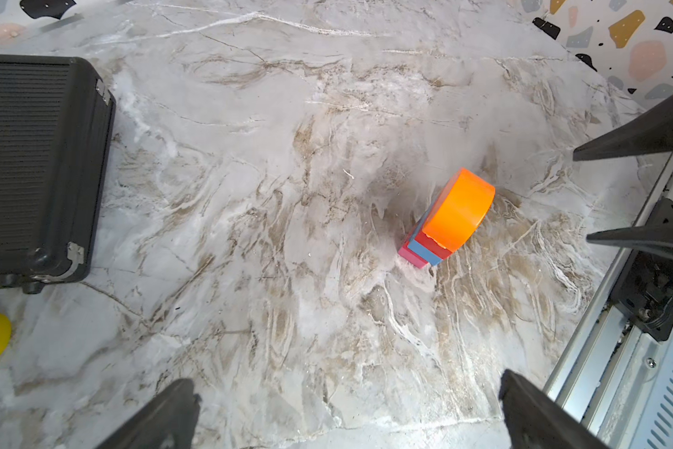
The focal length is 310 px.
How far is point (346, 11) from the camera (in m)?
0.51
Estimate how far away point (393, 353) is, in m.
0.31
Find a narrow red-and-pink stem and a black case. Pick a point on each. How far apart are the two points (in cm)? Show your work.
Narrow red-and-pink stem: at (429, 249), depth ≈ 27.6 cm
Black case: at (1, 168), depth ≈ 26.1 cm
Offset in the image plane ≈ 37.3 cm
Depth offset = 27.6 - 26.1 = 1.5 cm
Straight-line distance = sqrt(offset in the image plane^2 + depth offset^2) = sqrt(37.3^2 + 1.5^2) = 37.3 cm
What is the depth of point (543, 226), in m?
0.40
